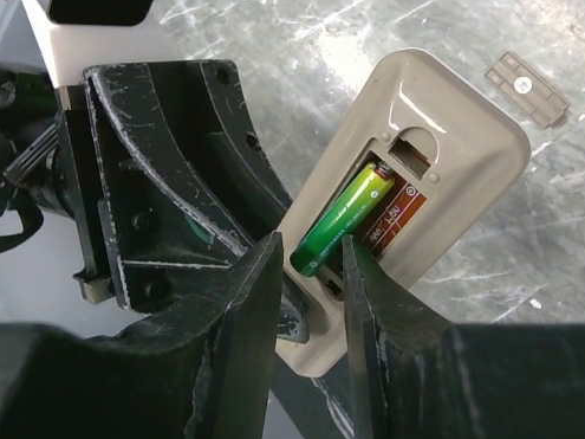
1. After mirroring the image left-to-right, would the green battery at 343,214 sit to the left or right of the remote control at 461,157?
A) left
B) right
B) right
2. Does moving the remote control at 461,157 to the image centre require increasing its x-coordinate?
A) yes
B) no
B) no
